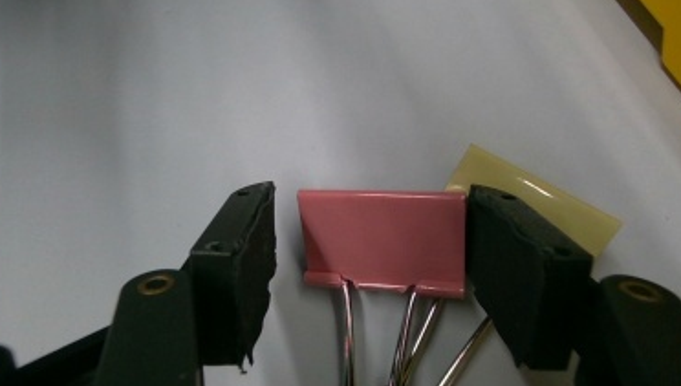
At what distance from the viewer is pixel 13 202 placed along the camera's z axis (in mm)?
121

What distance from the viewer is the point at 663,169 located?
0.129 metres

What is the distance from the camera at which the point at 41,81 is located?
0.138m

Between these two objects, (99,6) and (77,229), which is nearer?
(77,229)

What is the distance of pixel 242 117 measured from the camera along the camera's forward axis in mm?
133

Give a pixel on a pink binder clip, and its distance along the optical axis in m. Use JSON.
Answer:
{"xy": [383, 236], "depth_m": 0.085}

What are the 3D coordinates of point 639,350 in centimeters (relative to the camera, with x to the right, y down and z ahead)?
(3.7, 1.9, 5.0)

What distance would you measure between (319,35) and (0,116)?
0.376ft

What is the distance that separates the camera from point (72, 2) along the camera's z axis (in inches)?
5.98

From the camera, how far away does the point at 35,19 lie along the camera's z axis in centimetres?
14.8

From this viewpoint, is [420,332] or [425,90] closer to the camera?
[420,332]

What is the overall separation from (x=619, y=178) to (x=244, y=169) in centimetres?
11.9

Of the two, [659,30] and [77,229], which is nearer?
[77,229]

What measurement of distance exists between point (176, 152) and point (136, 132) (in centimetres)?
1.7

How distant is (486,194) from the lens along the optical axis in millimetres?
84

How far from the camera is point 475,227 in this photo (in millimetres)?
84

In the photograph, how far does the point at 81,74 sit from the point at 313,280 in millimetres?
116

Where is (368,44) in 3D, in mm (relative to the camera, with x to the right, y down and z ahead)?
(10, -55, 146)
